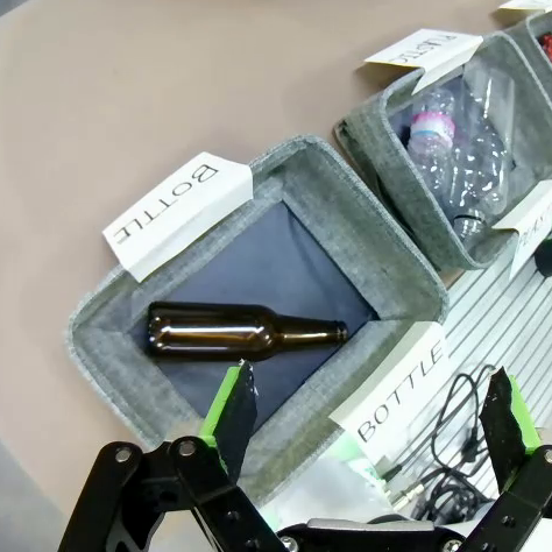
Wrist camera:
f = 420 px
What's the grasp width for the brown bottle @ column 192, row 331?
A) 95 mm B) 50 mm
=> B
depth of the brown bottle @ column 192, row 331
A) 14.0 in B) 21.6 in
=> A
